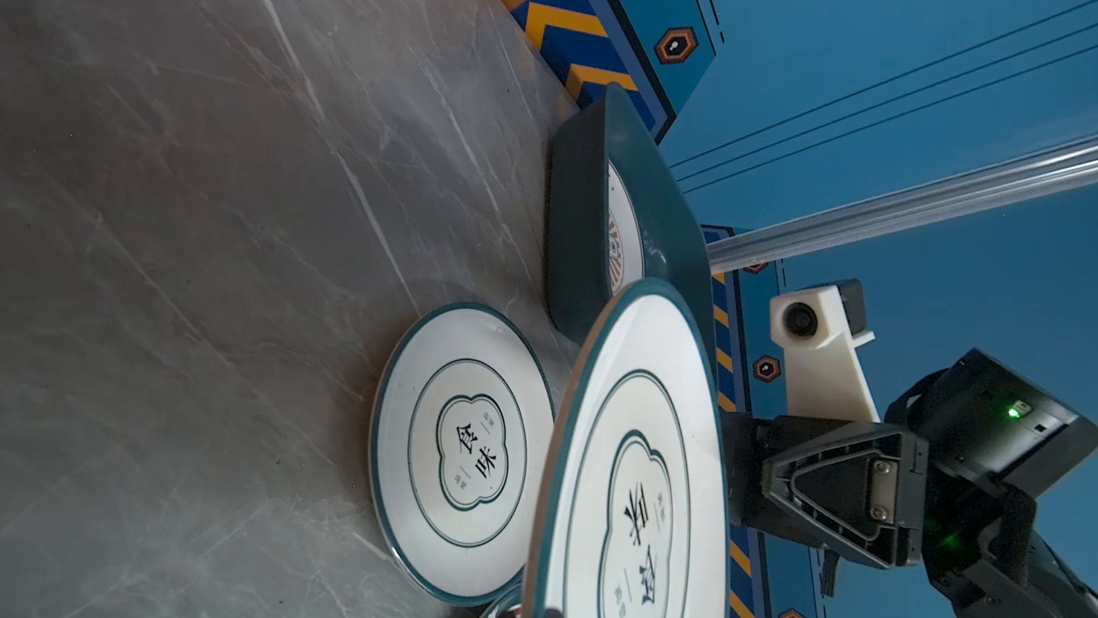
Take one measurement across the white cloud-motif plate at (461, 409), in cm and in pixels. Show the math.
Actual size ≈ 17.5 cm
Edges: (427, 590), (485, 307)
Size in pixels = sqrt((485 - 427)^2 + (590 - 307)^2) = 289 px
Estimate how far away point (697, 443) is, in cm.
19.3
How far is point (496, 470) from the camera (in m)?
0.340
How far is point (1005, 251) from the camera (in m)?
0.682
